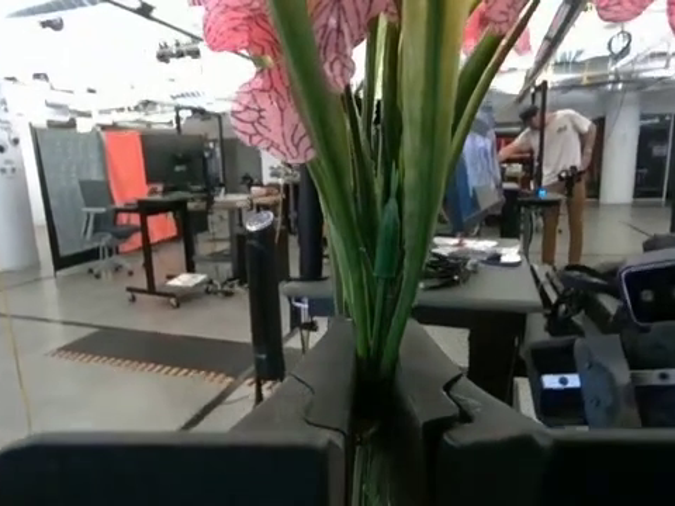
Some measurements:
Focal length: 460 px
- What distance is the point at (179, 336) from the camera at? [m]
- 3.46 meters
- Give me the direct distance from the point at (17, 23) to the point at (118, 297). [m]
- 3.01 meters
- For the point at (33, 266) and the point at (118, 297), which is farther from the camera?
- The point at (33, 266)
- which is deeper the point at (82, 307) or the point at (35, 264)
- The point at (35, 264)
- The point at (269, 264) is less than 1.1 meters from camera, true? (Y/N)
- N
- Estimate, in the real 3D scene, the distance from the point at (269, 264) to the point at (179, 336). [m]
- 1.75 meters
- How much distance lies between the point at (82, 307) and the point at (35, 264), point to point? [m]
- 1.72 meters
